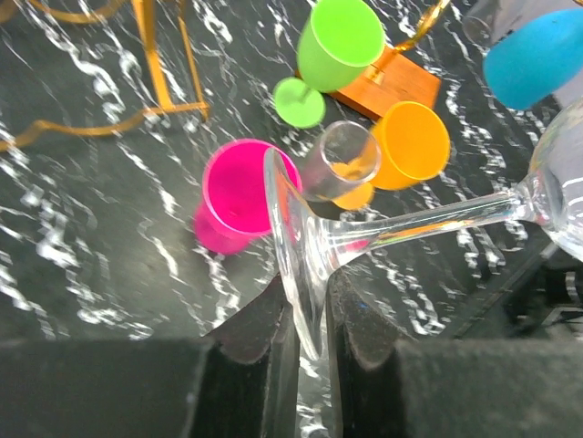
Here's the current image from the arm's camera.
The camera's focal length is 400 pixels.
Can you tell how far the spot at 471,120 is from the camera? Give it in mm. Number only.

649

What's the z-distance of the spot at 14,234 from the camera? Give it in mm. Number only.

426

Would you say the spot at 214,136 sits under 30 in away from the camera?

yes

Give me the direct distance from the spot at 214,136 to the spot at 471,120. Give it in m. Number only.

0.431

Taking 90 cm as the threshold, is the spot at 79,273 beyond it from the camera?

no

